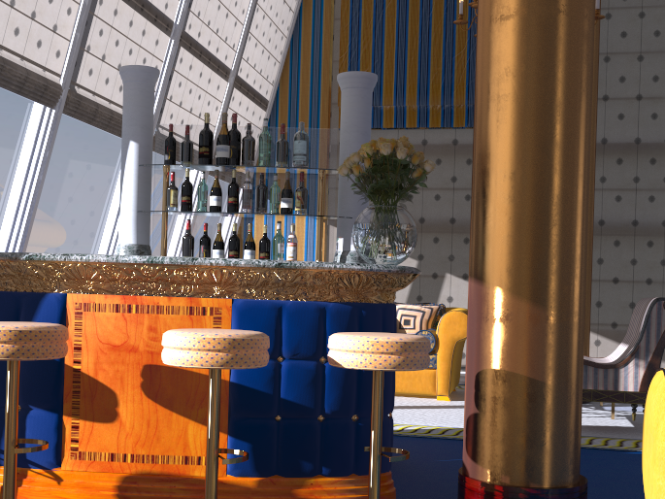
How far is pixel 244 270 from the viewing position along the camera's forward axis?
11.6 feet

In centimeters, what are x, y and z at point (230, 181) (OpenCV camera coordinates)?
(-59, -39, 495)

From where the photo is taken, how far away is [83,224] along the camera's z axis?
29.1 m

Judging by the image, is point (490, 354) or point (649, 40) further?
point (649, 40)

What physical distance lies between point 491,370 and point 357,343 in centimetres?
75

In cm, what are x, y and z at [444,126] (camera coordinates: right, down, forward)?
(127, -140, 996)

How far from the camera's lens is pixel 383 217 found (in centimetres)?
368

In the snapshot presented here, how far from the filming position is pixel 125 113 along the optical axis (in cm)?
494

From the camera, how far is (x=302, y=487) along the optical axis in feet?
11.7

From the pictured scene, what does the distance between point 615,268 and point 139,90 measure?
250 inches

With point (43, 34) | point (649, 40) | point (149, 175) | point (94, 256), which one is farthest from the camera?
point (649, 40)

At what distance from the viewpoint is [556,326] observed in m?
3.54

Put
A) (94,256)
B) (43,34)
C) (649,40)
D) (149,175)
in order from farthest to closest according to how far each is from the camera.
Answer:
(649,40) → (43,34) → (149,175) → (94,256)

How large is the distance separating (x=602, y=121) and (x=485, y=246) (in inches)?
260

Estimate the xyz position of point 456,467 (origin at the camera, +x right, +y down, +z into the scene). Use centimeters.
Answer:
(69, 121, 473)

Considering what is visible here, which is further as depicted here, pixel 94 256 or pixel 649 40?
pixel 649 40

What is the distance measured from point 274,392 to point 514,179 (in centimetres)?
133

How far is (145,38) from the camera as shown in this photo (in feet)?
23.0

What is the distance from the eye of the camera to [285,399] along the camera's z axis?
11.7 ft

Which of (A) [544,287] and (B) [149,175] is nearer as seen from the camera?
(A) [544,287]

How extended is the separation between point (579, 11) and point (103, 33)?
3.89 metres

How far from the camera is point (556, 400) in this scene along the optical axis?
3.52 metres

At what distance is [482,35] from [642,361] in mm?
3241
